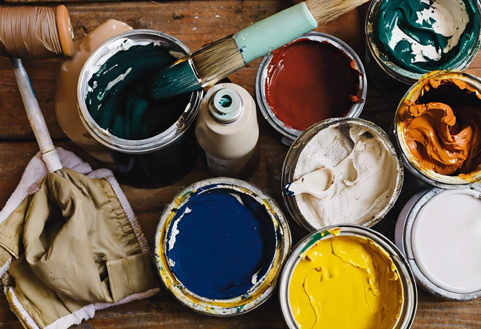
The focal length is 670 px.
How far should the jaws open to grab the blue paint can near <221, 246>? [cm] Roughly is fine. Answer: 11cm
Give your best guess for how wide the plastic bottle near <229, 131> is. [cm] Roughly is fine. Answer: 5cm
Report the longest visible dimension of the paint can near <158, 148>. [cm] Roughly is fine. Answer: 13cm
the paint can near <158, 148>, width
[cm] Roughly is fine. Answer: 9cm
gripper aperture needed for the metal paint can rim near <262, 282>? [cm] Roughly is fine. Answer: 11cm
